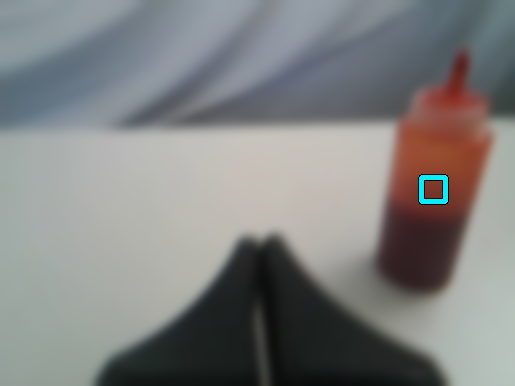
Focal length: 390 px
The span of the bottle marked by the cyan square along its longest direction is 20 centimetres.
